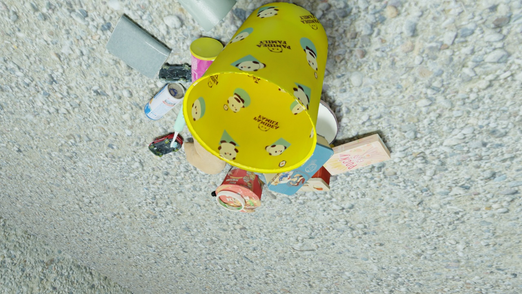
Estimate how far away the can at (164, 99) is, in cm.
97.7
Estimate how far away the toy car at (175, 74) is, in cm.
90.1
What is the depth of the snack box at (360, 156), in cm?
92.0
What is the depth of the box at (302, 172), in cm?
88.4
